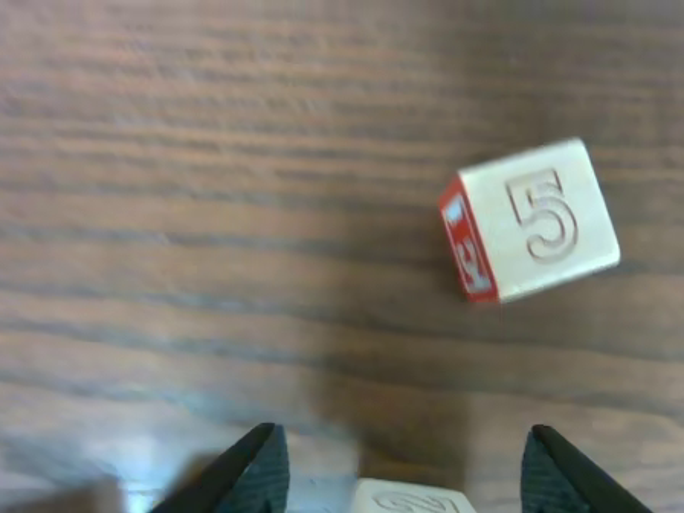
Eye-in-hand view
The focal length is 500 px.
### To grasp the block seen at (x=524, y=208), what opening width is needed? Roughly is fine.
4 centimeters

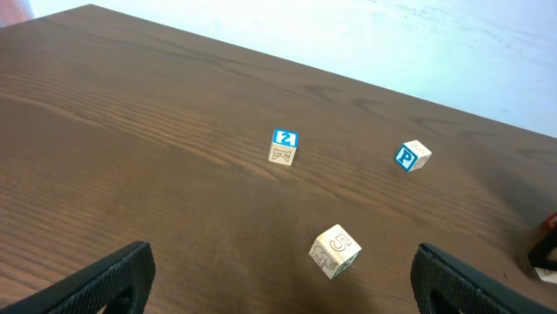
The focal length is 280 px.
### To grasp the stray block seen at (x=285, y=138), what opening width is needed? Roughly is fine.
3 centimeters

